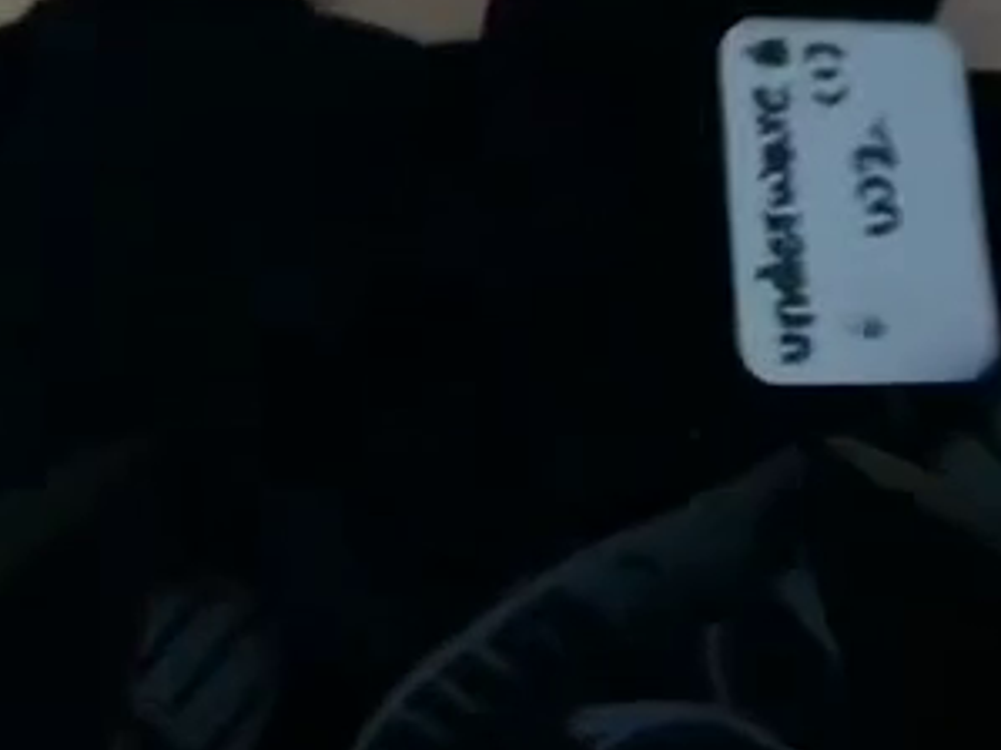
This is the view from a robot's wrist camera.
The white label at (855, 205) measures 34 millimetres across.
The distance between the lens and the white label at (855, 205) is 142 millimetres.
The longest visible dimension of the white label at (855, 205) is 49 millimetres.
